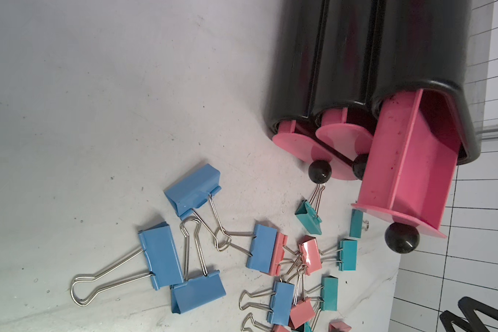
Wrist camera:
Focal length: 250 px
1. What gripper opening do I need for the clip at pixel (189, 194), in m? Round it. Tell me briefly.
Edge to edge, the clip at pixel (189, 194) spans 0.03 m.
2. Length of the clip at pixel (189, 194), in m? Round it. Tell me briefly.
The longest visible dimension of the clip at pixel (189, 194) is 0.05 m.
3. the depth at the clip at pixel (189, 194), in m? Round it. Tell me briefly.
The clip at pixel (189, 194) lies at roughly 0.22 m from the camera.
